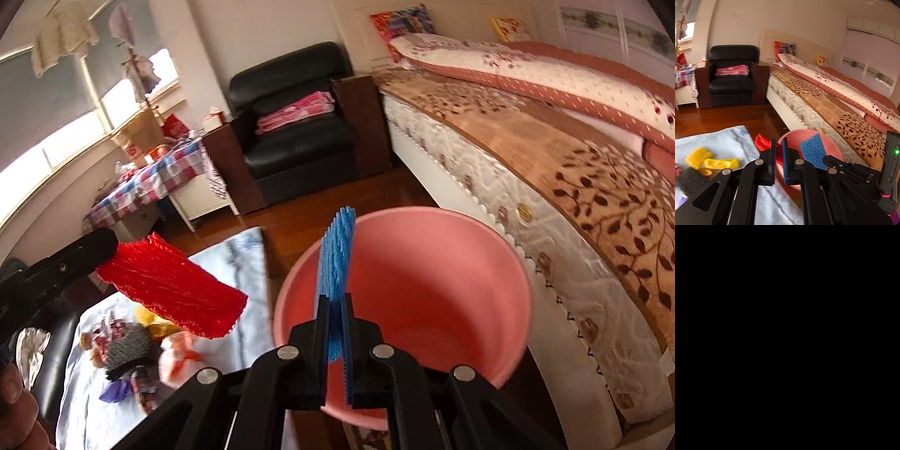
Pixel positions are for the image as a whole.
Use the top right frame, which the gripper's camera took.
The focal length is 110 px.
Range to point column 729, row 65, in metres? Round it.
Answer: I'd estimate 1.29 metres.
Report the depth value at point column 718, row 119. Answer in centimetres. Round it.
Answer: 101 centimetres or so.
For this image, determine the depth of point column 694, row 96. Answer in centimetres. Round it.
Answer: Around 88 centimetres.
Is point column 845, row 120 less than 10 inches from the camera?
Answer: Nope
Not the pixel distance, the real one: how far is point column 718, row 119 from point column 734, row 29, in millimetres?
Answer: Around 1468 millimetres, point to point.
